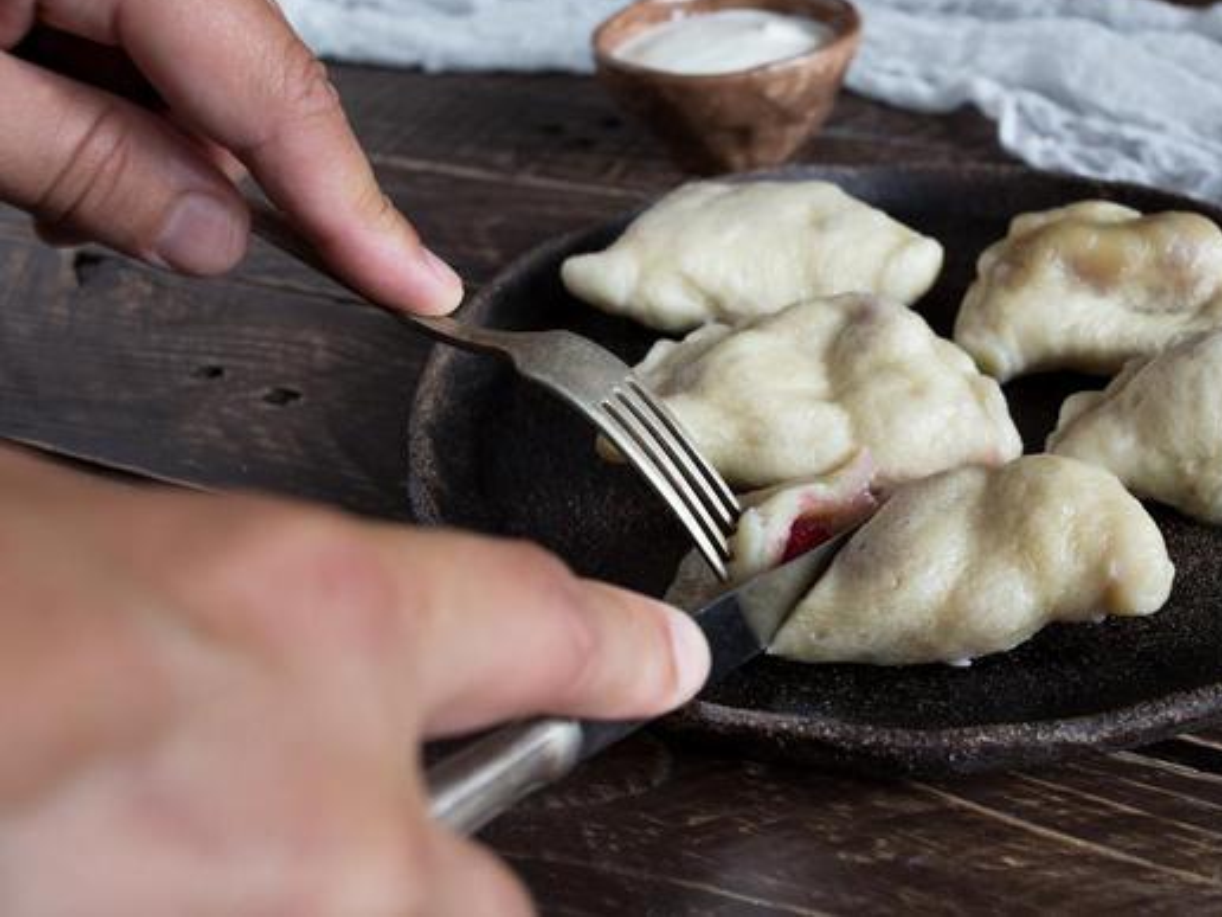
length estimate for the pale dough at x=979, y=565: 10.4 centimetres
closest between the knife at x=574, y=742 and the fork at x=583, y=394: The knife
